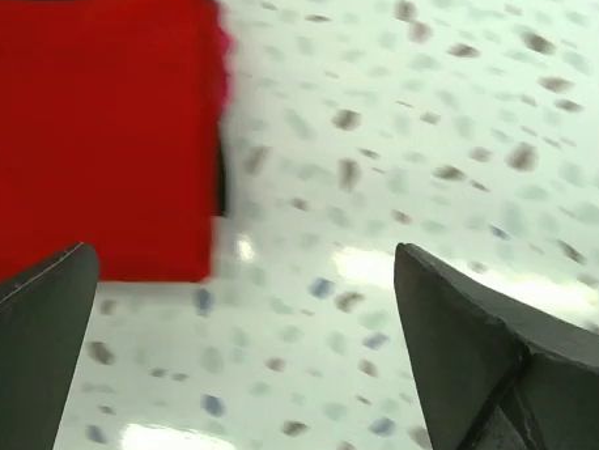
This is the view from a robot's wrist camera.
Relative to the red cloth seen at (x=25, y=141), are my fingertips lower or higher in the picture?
Lower.
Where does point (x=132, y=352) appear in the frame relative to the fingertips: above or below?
Below.
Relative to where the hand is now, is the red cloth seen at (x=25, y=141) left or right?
Left.
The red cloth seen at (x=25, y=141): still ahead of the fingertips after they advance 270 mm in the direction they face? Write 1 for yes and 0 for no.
0
